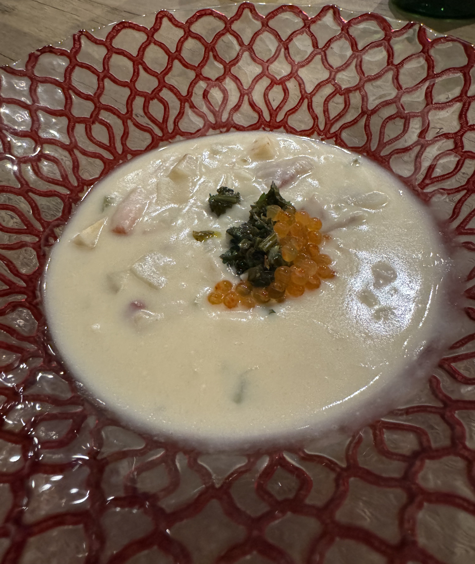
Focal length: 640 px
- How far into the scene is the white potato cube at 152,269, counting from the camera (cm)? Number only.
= 21.5
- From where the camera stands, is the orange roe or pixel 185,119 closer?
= orange roe
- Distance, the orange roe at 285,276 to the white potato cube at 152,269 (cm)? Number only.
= 4.5
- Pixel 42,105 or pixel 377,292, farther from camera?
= pixel 42,105
